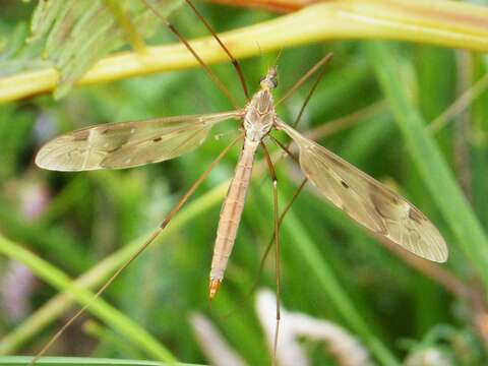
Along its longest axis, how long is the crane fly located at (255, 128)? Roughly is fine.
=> 42 mm.
